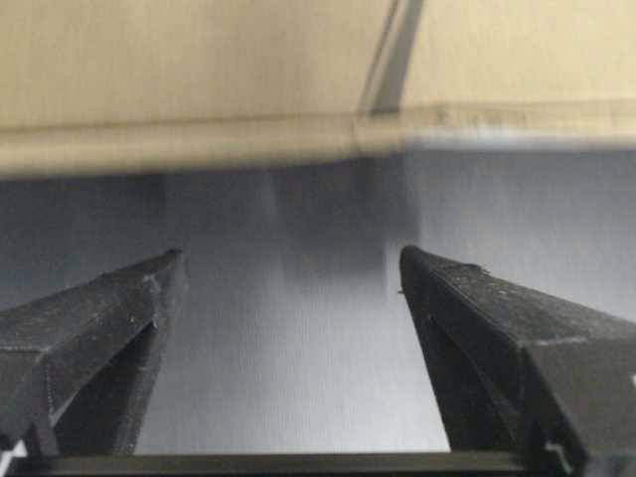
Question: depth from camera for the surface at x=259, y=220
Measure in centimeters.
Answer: That's 16.5 centimeters.

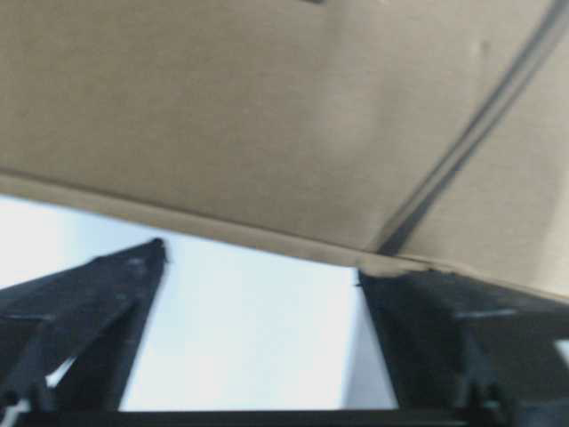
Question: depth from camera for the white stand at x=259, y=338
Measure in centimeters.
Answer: That's 27.9 centimeters.

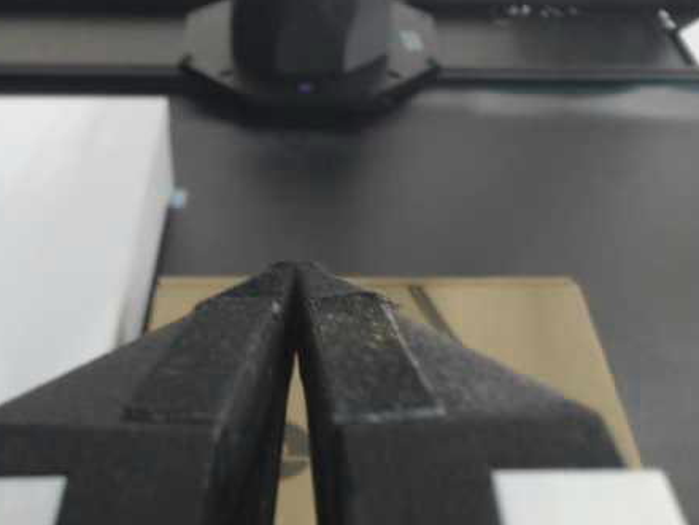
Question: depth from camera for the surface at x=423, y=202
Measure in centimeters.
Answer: That's 65.5 centimeters.

